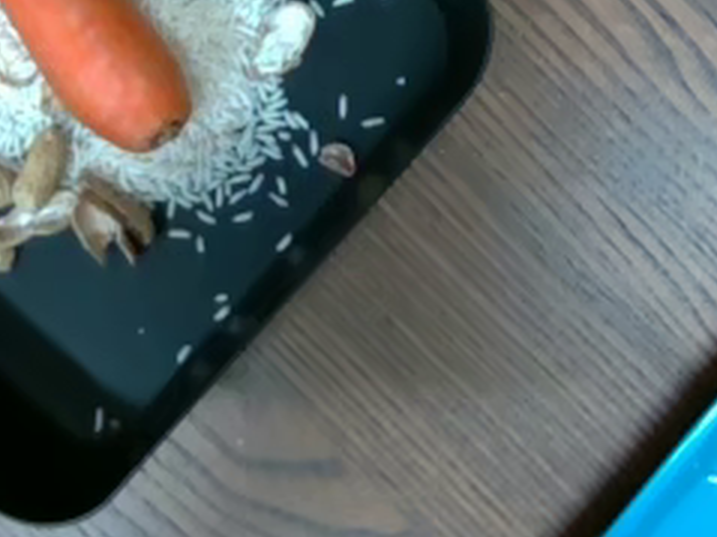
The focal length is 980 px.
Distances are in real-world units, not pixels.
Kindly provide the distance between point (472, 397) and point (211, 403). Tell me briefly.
As the crow flies, point (472, 397) to point (211, 403) is 7.6 cm.
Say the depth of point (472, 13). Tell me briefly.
The camera is separated from point (472, 13) by 25.8 cm.
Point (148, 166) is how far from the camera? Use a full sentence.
The estimated depth of point (148, 166) from the camera is 27.1 cm.
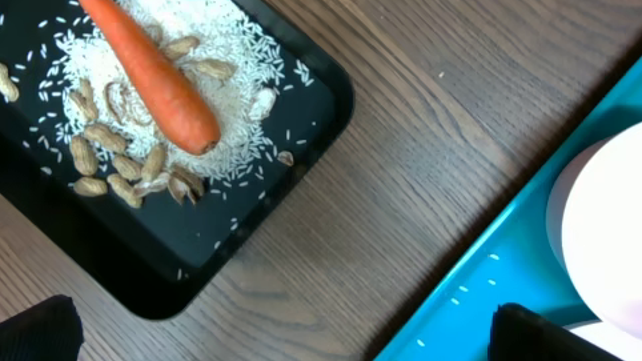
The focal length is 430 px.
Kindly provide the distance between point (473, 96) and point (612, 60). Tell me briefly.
As the crow flies, point (473, 96) to point (612, 60) is 8.1 cm.
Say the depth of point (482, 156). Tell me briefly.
The camera is separated from point (482, 156) by 27.2 cm.
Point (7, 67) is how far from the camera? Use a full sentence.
The estimated depth of point (7, 67) from the camera is 27.2 cm.
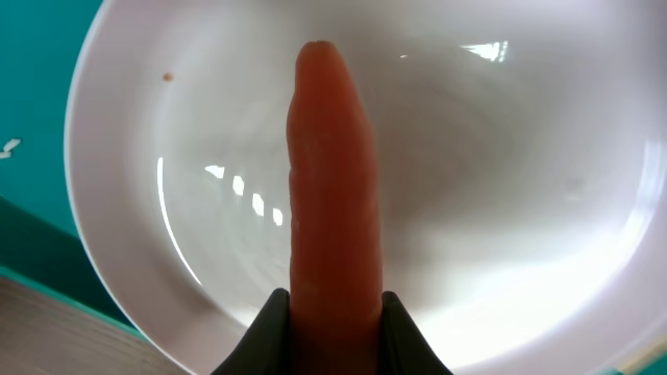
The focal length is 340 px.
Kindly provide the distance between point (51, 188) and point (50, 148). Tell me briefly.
As the crow flies, point (51, 188) to point (50, 148) is 1.6 cm.
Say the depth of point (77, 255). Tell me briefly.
The camera is separated from point (77, 255) by 12.6 cm.
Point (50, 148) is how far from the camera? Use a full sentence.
The estimated depth of point (50, 148) from the camera is 11.0 cm.
